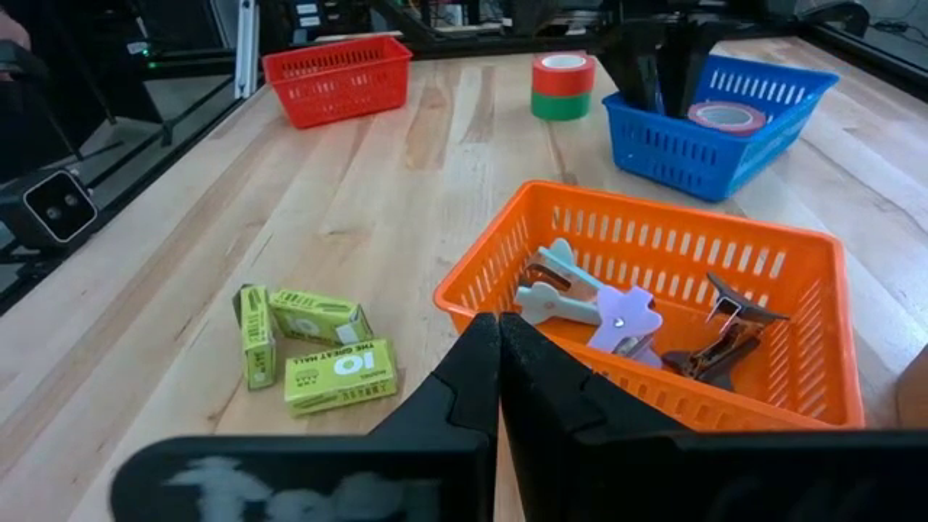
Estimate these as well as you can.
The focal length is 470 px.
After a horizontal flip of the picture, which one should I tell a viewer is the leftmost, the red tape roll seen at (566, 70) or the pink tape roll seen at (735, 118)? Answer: the pink tape roll
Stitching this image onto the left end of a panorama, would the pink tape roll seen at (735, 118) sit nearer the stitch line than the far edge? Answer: yes
